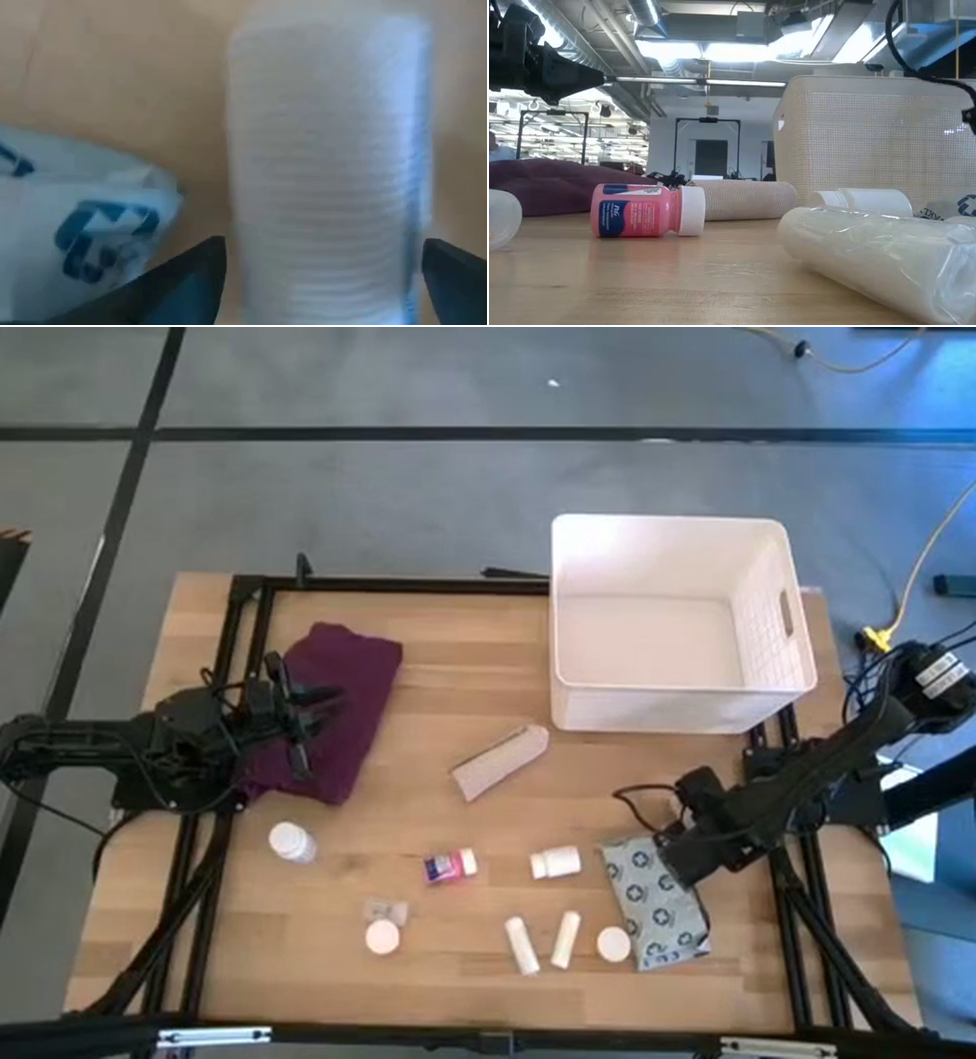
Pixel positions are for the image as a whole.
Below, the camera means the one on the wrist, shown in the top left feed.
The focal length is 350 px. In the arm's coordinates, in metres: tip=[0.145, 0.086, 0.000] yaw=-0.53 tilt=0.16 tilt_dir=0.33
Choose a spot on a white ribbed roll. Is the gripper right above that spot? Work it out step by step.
White ribbed roll: at (327, 192)
Going straight down, the gripper lands at: (328, 250)
Gap right in the picture ≈ -0.004 m
Gap up in the picture ≈ 0.022 m
Picture right, in the arm's axes = (cos(yaw), sin(yaw)) = (cos(-0.53), sin(-0.53)) = (0.863, -0.506)
Picture up, in the arm's axes = (-sin(yaw), cos(yaw)) = (0.506, 0.863)
Move = gap right × picture right + gap up × picture up = -0.004 × (0.863, -0.506) + 0.022 × (0.506, 0.863) = (0.008, 0.021) m
Target = tip + move = (0.145, 0.086) + (0.008, 0.021) = (0.153, 0.107) m
Distance to move = √(0.008² + 0.021²) = 0.022 m
Lined up (within 0.02 m)? 0.022 ≥ 0.02, so no
